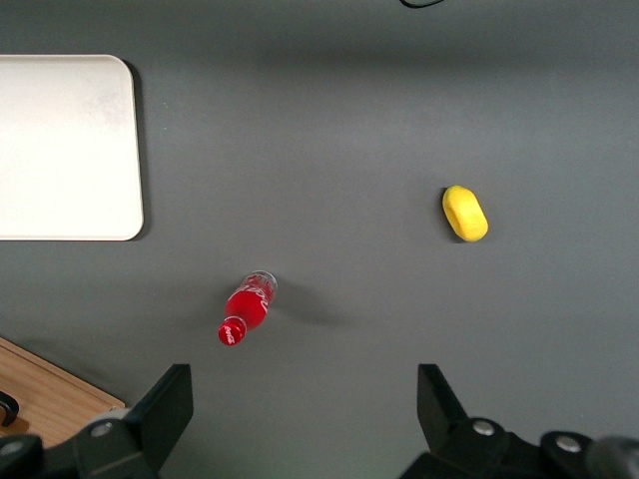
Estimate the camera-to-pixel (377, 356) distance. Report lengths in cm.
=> 62.5 centimeters
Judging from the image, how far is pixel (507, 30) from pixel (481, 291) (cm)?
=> 38.5 centimeters
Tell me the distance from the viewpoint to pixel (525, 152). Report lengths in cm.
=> 56.9 centimeters
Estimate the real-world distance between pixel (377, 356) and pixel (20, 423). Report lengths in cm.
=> 51.3 centimeters
